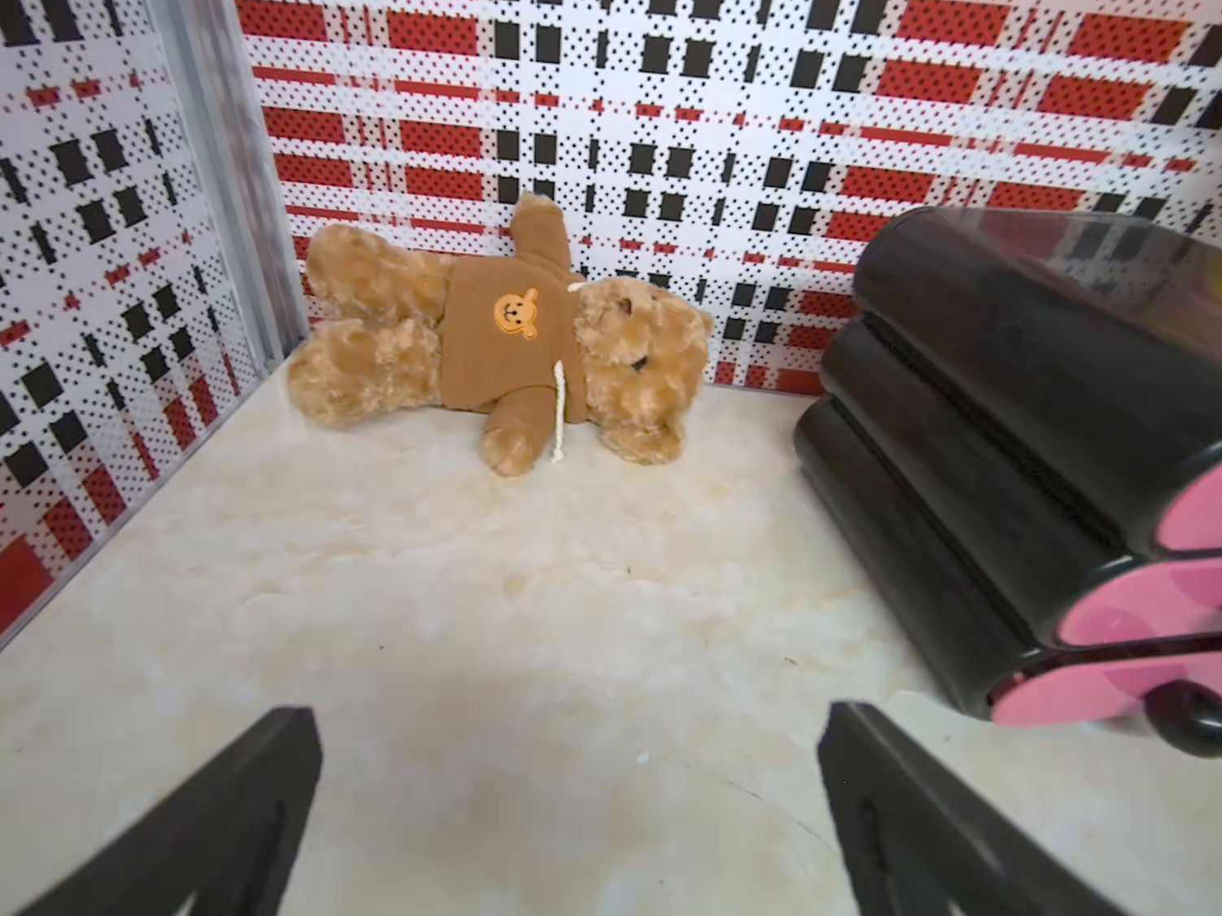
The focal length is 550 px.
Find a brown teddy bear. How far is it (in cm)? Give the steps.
Position in the image: (496, 336)
Endpoints: (308, 276), (699, 385)
Apparent size = sqrt((699 - 308)^2 + (385 - 276)^2) = 406 px
Physical size: about 28.5 cm
Distance = focal length * physical size / apparent size = 550 * 28.5 / 406 = 38.6 cm
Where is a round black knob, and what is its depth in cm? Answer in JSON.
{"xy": [1194, 718], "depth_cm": 23.7}
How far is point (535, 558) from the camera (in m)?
0.33
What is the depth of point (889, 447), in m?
0.31
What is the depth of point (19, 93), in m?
0.30
